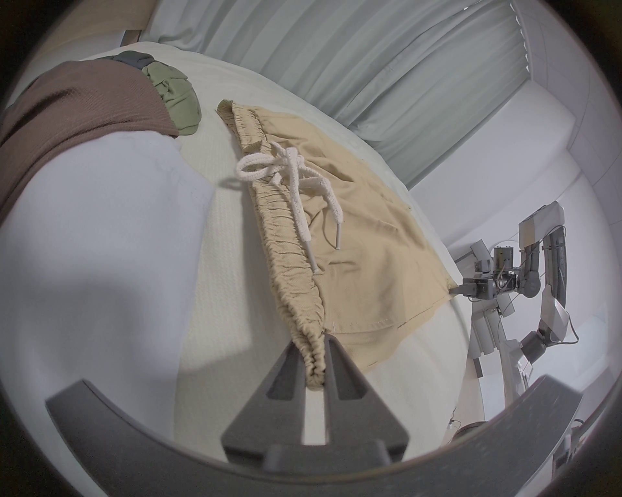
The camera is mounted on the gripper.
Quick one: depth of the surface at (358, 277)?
Approximately 5.5 inches

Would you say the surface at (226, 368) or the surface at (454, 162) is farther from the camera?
The surface at (454, 162)

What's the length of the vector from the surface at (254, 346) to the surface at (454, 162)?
Approximately 97.2 inches

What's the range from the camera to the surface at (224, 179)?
Approximately 4.9 inches

